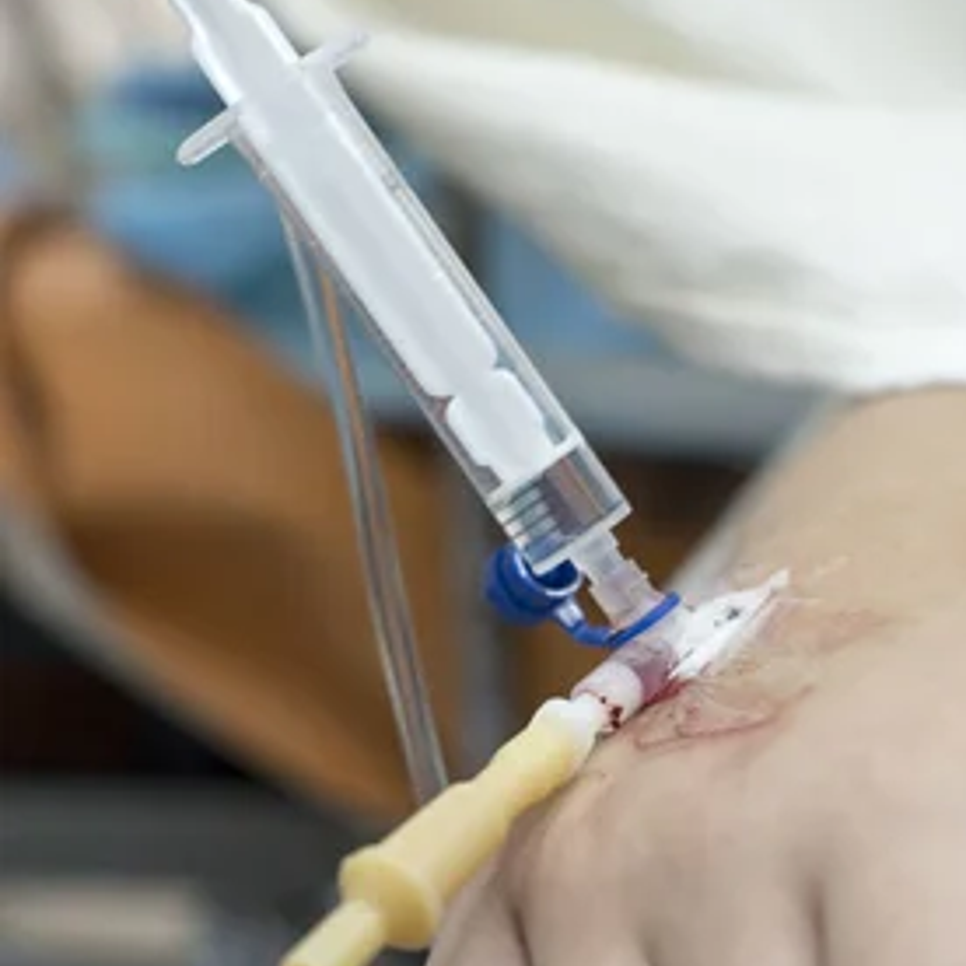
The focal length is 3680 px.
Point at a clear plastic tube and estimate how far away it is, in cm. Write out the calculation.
Location: (376, 533)
Endpoints: (285, 218), (432, 792)
Span in pixels = sqrt((432 - 285)^2 + (792 - 218)^2) = 593 px
True span: about 7.5 cm
Distance from the camera = focal length * true span / span in pixels = 3680 * 7.5 / 593 = 46.5 cm
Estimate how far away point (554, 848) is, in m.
0.387
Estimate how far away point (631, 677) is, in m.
0.409
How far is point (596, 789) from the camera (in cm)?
39.3
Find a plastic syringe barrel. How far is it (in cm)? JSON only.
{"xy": [386, 257], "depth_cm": 41.3}
